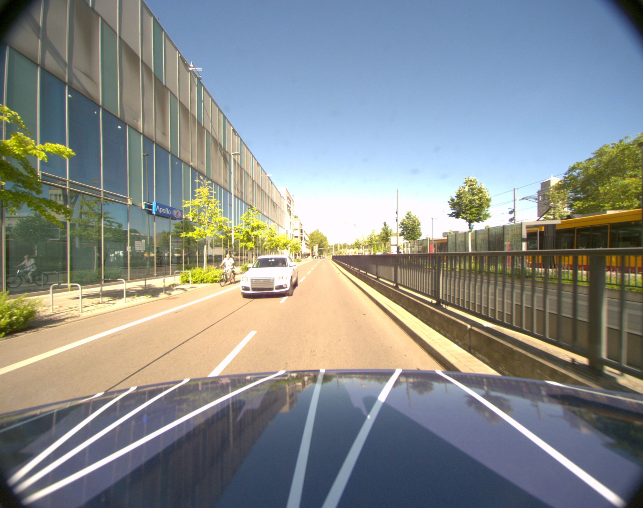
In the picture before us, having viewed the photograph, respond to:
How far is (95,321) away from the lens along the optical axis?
648cm

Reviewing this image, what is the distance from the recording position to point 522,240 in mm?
11838

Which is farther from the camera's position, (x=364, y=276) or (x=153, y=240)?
(x=153, y=240)

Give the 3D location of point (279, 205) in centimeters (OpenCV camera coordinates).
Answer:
(-1059, -1235, 5503)

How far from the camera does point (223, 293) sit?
1084 centimetres

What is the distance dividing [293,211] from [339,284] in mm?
68803

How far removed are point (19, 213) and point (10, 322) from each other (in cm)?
281

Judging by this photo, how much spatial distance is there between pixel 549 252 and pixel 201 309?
19.7 meters

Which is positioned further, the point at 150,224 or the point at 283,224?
the point at 283,224

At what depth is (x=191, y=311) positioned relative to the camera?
286 inches

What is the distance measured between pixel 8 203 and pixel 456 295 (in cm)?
994

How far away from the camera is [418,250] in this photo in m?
25.2

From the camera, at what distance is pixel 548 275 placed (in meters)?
2.09

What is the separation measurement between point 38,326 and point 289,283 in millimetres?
6751

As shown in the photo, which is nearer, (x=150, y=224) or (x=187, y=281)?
(x=187, y=281)

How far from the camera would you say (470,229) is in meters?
14.3

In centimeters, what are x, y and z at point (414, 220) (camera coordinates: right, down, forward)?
(963, -377, 2360)

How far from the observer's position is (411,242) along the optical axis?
2721 centimetres

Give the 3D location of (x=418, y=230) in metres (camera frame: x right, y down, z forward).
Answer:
(9.97, -2.71, 23.59)

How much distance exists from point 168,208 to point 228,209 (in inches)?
423

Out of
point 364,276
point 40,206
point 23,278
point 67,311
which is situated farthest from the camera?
point 23,278

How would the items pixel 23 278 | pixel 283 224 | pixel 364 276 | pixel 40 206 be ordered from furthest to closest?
1. pixel 283 224
2. pixel 23 278
3. pixel 364 276
4. pixel 40 206

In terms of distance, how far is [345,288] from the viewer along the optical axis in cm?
1131
